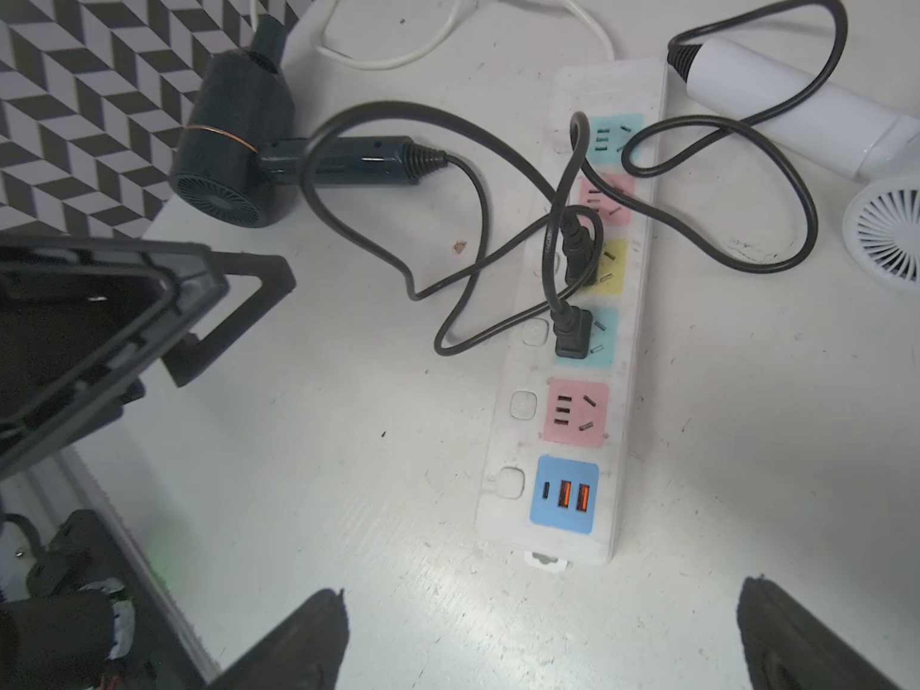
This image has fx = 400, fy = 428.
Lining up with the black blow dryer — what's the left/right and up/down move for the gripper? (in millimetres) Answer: 220 mm left; 89 mm up
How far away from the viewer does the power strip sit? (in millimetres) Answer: roughly 221 mm
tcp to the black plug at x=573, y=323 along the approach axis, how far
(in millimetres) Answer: roughly 147 mm
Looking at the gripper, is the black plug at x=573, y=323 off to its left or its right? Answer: right
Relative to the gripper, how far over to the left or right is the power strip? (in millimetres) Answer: 22 mm right
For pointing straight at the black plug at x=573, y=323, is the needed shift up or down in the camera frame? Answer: up
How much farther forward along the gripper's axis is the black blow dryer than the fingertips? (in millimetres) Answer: roughly 291 mm
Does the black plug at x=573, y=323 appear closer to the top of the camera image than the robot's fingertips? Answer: yes
